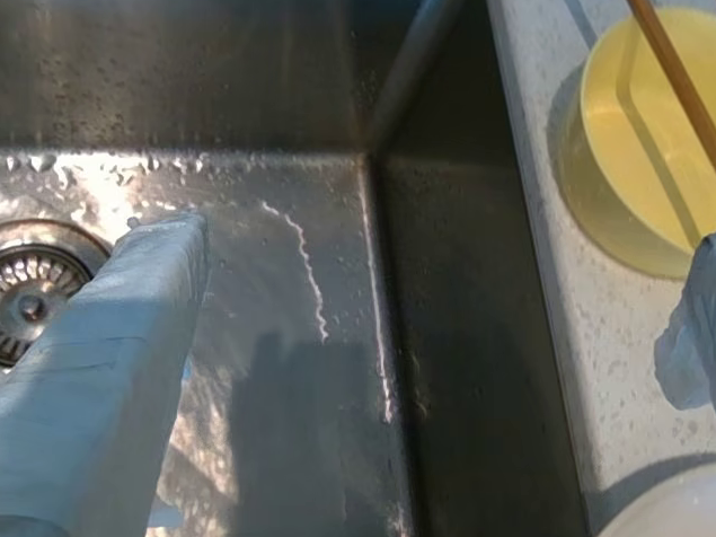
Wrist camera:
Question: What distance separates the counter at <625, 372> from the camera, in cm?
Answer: 30.8

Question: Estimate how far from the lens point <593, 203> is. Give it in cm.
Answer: 31.0

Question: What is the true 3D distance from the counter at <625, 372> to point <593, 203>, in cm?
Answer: 7.4

